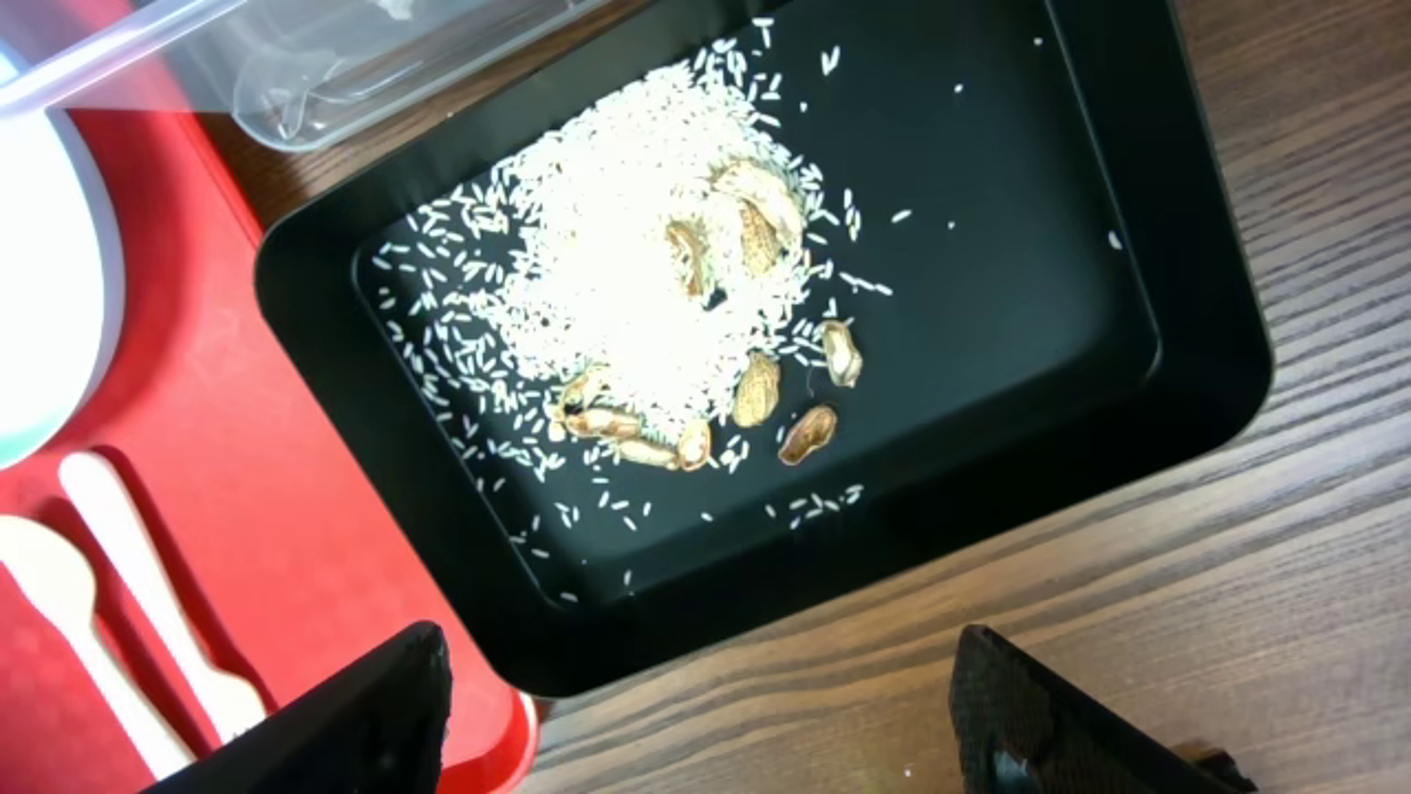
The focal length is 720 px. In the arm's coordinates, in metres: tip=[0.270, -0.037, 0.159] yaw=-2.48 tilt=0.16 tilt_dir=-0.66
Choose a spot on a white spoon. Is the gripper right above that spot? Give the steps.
White spoon: at (51, 572)
Spot straight below the gripper: (720, 371)
Offset right in the image ≈ -0.272 m
Offset up in the image ≈ -0.089 m
Image right, in the arm's axes = (cos(yaw), sin(yaw)) = (cos(-2.48), sin(-2.48)) = (-0.789, -0.614)
Image up, in the arm's axes = (-sin(yaw), cos(yaw)) = (0.614, -0.789)
Move = offset right * image right + offset up * image up = -0.272 * (-0.789, -0.614) + (-0.089) * (0.614, -0.789) = (0.160, 0.237) m
Target = tip + move = (0.270, -0.037) + (0.160, 0.237) = (0.430, 0.200) m
Distance to move = sqrt(0.160^2 + 0.237^2) = 0.286 m
Lined up (within 0.02 m)? 0.286 >= 0.02, so no
